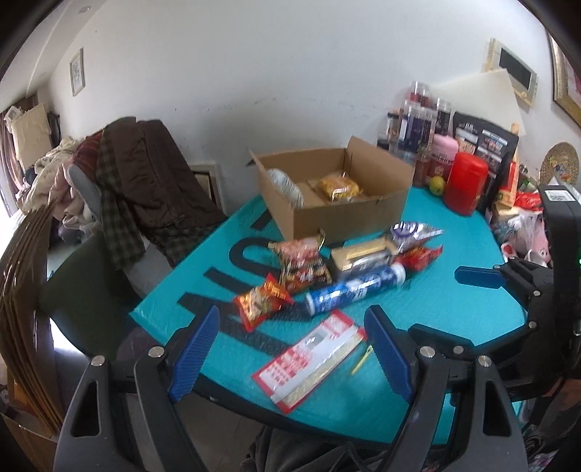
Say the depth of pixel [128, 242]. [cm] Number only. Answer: 58.0
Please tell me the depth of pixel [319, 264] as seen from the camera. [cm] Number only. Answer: 29.0
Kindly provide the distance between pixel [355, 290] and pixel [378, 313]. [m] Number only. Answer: 0.177
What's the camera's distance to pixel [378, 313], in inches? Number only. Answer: 4.0
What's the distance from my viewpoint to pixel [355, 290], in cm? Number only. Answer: 27.1
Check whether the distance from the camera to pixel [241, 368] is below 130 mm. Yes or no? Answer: no
